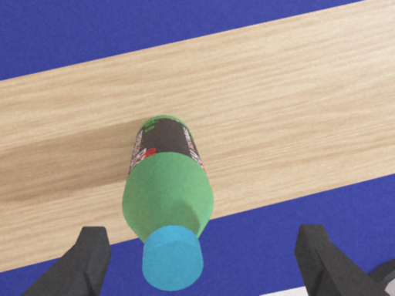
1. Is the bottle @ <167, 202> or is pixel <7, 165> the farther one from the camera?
Pixel <7, 165>.
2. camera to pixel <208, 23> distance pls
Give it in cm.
30.4cm.
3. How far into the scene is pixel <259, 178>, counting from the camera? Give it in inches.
14.5in.
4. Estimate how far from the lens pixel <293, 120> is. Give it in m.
0.349m.
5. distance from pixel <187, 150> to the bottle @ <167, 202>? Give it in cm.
6.6cm.
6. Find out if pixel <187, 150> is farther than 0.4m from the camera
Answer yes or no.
No.
